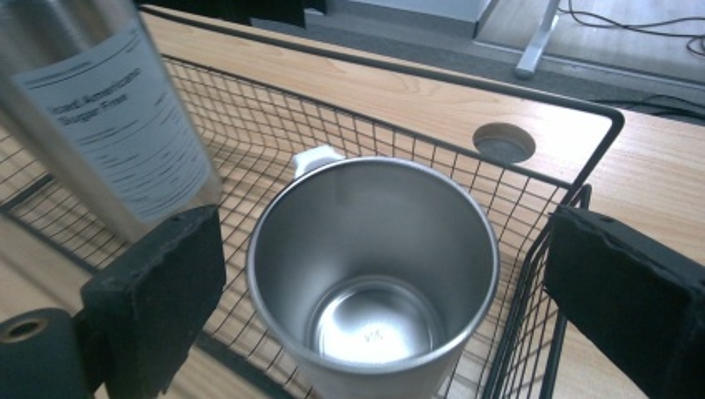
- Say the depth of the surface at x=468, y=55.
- Approximately 61.2in
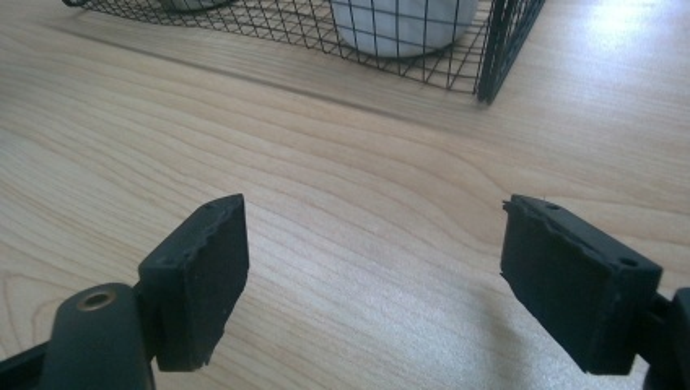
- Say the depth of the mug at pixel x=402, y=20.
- Approximately 7.0in
